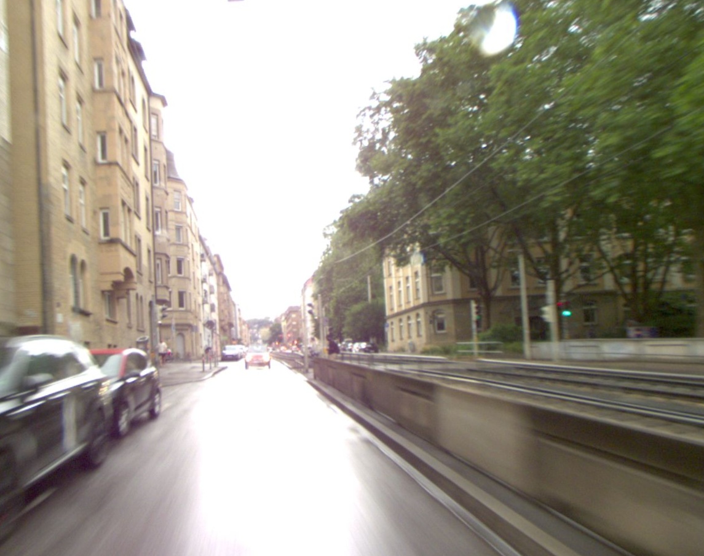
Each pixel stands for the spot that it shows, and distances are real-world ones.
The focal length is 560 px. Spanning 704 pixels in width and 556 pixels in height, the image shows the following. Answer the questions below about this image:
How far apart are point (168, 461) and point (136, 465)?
0.49m

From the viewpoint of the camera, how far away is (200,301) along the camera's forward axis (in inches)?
2434

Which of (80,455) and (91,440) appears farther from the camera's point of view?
(91,440)

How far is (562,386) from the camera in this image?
52.5 feet

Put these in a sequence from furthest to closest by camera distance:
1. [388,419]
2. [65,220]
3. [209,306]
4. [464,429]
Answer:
[209,306]
[65,220]
[388,419]
[464,429]

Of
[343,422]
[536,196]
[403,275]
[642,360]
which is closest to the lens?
[343,422]

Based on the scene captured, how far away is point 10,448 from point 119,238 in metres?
20.8

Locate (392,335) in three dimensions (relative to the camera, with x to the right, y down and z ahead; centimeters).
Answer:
(420, 726, 7019)

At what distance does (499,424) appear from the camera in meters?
5.01

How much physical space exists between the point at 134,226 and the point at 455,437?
2340 centimetres

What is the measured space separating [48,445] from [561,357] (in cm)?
2375

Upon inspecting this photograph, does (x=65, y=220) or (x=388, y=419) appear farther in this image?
(x=65, y=220)

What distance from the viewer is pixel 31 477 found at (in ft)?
14.5

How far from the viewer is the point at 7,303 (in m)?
13.5

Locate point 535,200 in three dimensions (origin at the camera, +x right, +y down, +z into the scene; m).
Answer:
(8.45, -3.56, 29.97)

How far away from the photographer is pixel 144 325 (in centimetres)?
3134

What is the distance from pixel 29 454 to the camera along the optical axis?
14.6 feet

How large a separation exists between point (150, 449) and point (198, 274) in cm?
5708

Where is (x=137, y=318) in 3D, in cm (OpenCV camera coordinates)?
(-1190, 217, 2895)

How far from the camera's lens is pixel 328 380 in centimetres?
1683

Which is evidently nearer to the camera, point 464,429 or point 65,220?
point 464,429

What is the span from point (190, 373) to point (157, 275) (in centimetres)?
1237

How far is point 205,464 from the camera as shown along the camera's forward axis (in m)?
7.26
